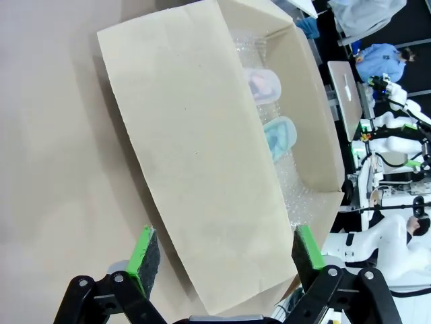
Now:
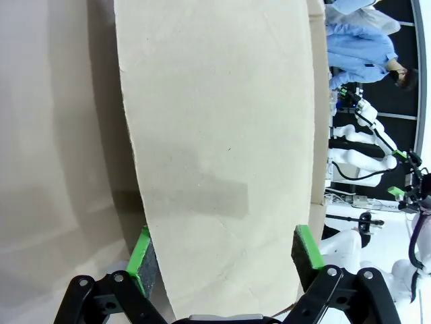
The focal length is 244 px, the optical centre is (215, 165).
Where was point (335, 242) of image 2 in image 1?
[379, 229]
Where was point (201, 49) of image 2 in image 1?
[165, 98]
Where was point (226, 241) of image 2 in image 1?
[211, 213]
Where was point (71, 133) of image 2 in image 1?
[106, 159]
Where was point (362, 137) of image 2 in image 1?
[401, 121]
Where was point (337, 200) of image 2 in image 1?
[395, 192]
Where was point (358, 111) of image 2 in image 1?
[388, 97]
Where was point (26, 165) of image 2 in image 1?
[83, 178]
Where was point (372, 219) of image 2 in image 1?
[425, 201]
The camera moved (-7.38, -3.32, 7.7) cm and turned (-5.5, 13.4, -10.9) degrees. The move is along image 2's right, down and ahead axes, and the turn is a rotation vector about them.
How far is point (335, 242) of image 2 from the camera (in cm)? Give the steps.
Same point in image 1: (379, 229)
Lens distortion: too large to triangulate
Depth by eye ≈ 78.9 cm
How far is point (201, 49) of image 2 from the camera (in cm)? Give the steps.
Same point in image 1: (165, 98)
Lens distortion: too large to triangulate
Depth by eye ≈ 12.0 cm
